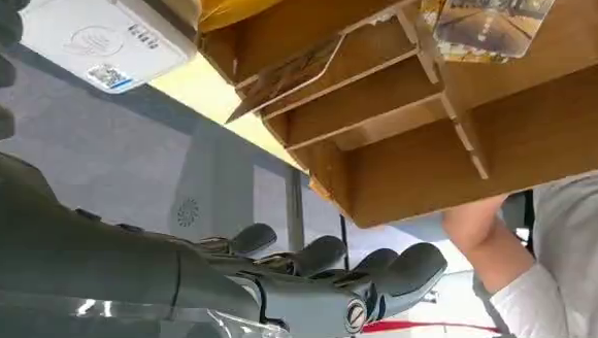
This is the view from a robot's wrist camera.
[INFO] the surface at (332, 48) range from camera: 0.20 m
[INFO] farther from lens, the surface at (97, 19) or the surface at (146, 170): the surface at (146, 170)
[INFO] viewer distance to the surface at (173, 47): 0.29 m
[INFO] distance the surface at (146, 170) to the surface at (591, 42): 2.22 m
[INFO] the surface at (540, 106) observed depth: 0.26 m
